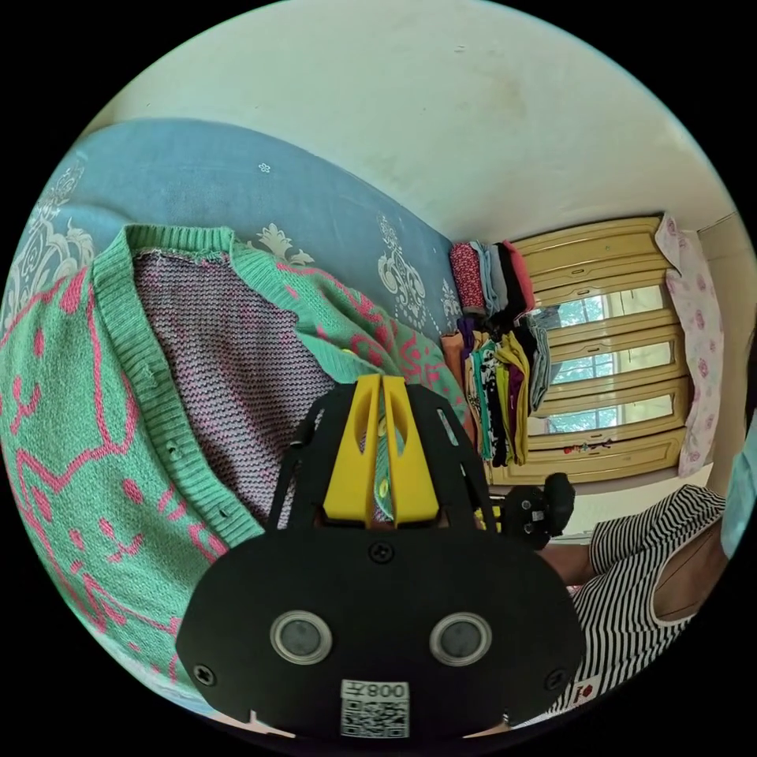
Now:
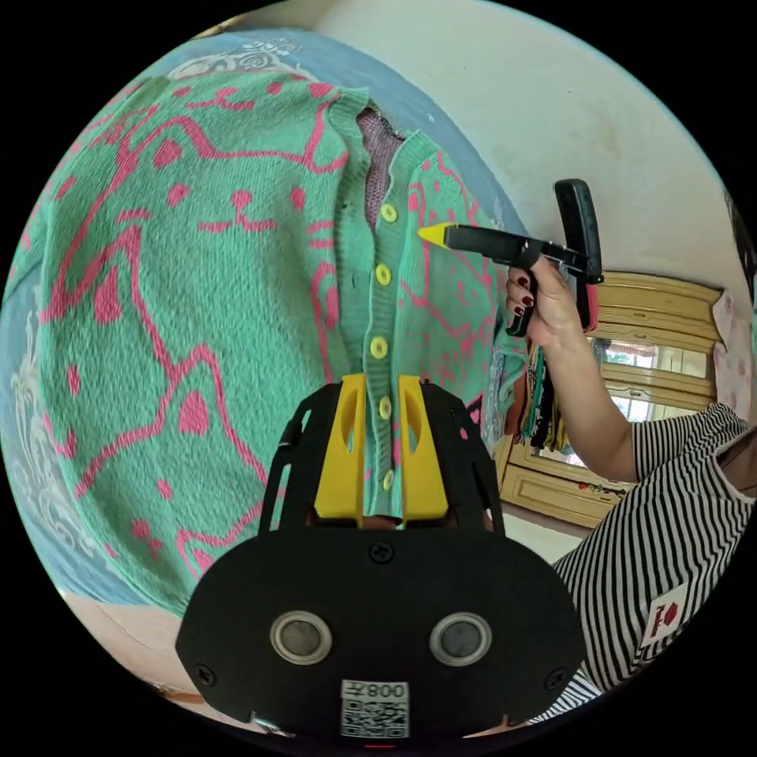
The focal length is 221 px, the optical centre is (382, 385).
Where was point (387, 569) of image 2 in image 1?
on the gripper
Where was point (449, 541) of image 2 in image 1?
on the gripper
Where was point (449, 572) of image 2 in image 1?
on the gripper
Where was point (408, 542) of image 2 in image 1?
on the gripper
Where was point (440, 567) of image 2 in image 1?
on the gripper
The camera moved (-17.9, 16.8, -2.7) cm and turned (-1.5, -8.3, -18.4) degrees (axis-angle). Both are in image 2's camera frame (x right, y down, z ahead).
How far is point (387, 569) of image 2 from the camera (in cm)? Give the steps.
Match in image 1: it moves with the camera, so can't triangulate
Depth ≈ 4.3 cm
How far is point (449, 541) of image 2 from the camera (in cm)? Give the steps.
Match in image 1: it moves with the camera, so can't triangulate
Depth ≈ 4.9 cm
